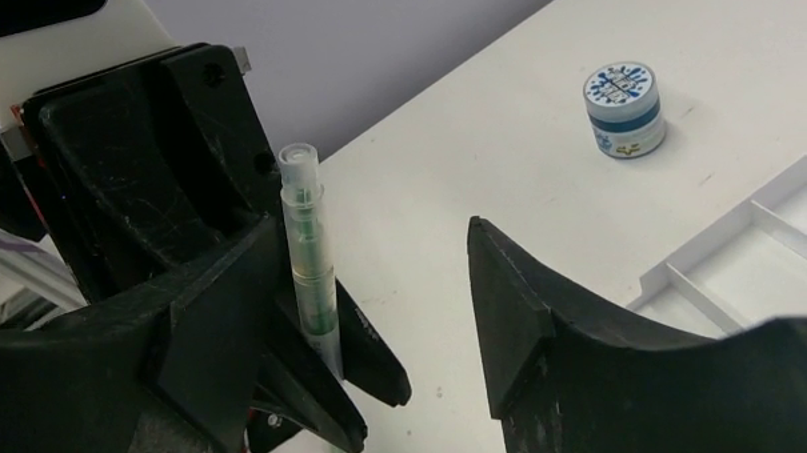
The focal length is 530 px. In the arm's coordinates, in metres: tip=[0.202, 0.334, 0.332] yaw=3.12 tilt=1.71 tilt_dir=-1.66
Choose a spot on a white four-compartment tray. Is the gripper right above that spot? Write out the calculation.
White four-compartment tray: pixel (736, 276)
Spot straight below the gripper: below the picture
Gap right in the picture ≈ 0.141 m
Gap up in the picture ≈ 0.141 m
Picture right, in the arm's axes = (cos(yaw), sin(yaw)) = (cos(3.12), sin(3.12)) = (-1.000, 0.022)
Picture up, in the arm's axes = (-sin(yaw), cos(yaw)) = (-0.022, -1.000)
Move = gap right × picture right + gap up × picture up = 0.141 × (-1.000, 0.022) + 0.141 × (-0.022, -1.000) = (-0.144, -0.138) m
Target = tip + move = (0.202, 0.334) + (-0.144, -0.138) = (0.058, 0.196) m
Length of the move = √((-0.144)² + (-0.138)²) = 0.199 m
Lined up (within 0.02 m)? 0.199 ≥ 0.02, so no
